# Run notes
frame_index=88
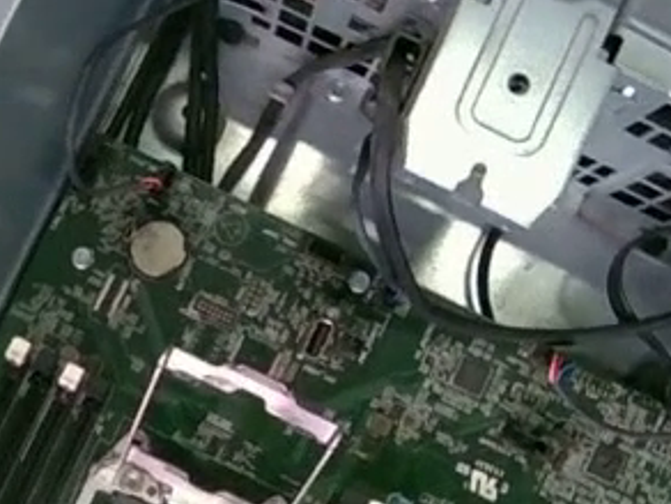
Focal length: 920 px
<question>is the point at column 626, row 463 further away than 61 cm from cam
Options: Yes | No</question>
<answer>No</answer>
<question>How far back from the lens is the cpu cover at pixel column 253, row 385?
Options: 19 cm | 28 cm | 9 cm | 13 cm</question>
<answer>28 cm</answer>
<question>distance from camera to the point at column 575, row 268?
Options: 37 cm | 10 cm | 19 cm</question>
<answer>37 cm</answer>
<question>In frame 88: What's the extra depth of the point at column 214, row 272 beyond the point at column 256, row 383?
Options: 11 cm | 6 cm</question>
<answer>6 cm</answer>
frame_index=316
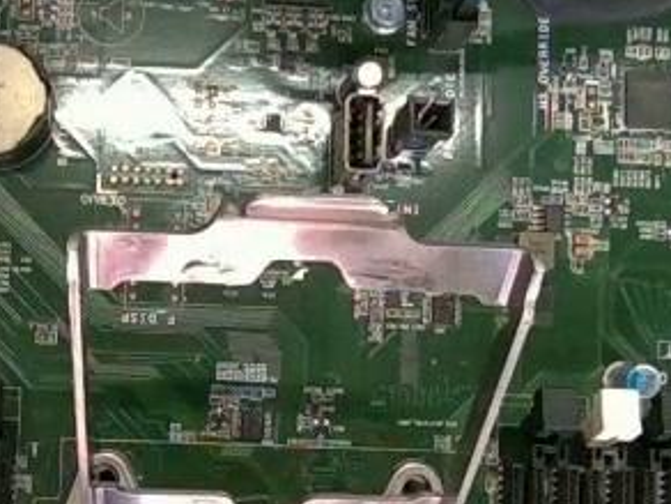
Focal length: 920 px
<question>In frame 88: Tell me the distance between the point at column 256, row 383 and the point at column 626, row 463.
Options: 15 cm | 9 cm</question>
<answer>15 cm</answer>
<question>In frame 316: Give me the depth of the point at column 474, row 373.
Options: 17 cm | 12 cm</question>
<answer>17 cm</answer>
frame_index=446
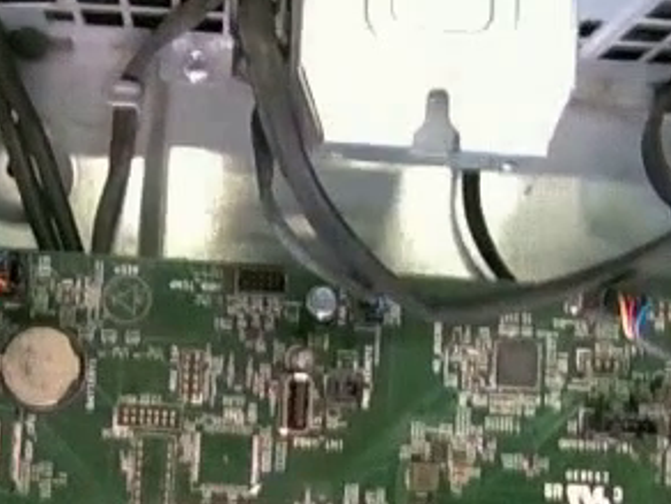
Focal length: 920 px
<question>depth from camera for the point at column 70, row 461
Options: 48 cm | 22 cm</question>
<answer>22 cm</answer>
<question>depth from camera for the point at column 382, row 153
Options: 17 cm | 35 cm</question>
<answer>17 cm</answer>
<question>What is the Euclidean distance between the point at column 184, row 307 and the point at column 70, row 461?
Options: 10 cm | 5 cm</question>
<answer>5 cm</answer>
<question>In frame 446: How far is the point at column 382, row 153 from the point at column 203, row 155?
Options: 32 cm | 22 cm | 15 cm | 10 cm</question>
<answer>10 cm</answer>
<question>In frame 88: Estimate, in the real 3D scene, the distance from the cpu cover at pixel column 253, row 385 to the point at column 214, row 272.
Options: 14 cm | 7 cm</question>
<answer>7 cm</answer>
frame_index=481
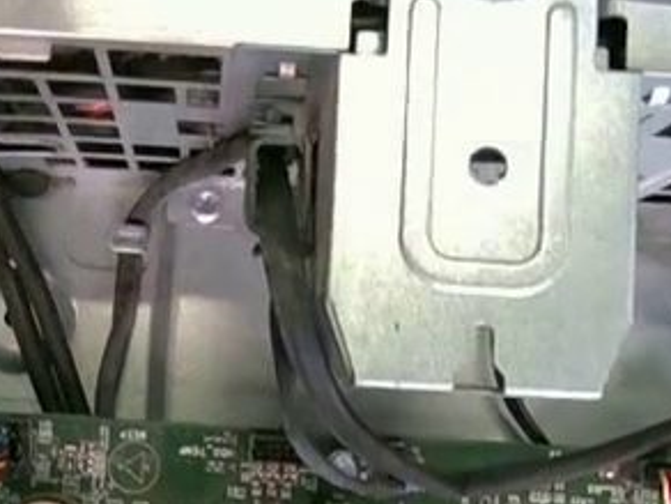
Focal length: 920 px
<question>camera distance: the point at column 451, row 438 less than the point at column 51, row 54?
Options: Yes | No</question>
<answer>No</answer>
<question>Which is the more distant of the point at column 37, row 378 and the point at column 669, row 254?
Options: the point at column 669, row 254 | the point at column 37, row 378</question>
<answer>the point at column 669, row 254</answer>
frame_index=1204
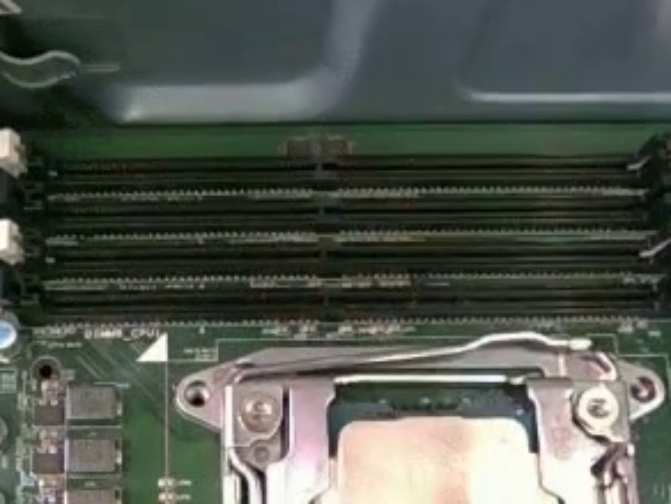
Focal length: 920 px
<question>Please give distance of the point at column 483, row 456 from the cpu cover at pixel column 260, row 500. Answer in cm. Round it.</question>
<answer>5 cm</answer>
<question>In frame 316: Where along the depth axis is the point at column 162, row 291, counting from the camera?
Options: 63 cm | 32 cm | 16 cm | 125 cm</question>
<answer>16 cm</answer>
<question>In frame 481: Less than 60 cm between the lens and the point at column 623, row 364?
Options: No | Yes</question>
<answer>Yes</answer>
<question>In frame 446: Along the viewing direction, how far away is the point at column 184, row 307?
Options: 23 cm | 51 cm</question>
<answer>23 cm</answer>
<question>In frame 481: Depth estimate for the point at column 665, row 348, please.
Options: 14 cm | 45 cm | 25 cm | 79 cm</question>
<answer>25 cm</answer>
